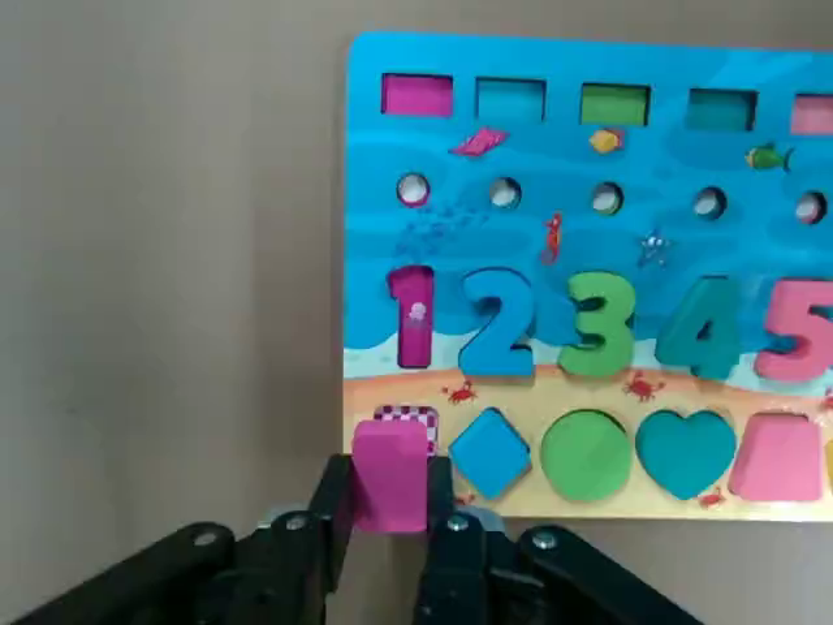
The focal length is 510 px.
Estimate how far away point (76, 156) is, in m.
0.189
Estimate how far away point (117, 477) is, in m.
0.207
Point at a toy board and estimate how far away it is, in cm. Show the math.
Pixel: (588, 227)
Edge pixels: (586, 515), (593, 43)
Span in the image = sqrt((593 - 586)**2 + (515 - 43)**2) = 472 px
True span ~ 18.8 cm
Distance from the camera = focal length * true span / span in the image = 510 * 18.8 / 472 = 20.3 cm
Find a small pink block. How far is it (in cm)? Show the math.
Pixel: (388, 448)
Edge pixels: (390, 421), (390, 531)
Span in the image = 531 - 421 = 110 px
True span ~ 3.3 cm
Distance from the camera = focal length * true span / span in the image = 510 * 3.3 / 110 = 15.3 cm
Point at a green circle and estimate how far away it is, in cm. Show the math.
Pixel: (586, 448)
Edge pixels: (585, 409), (585, 500)
Span in the image = 500 - 409 = 91 px
True span ~ 3.8 cm
Distance from the camera = focal length * true span / span in the image = 510 * 3.8 / 91 = 21.3 cm
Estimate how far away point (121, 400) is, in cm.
20.3
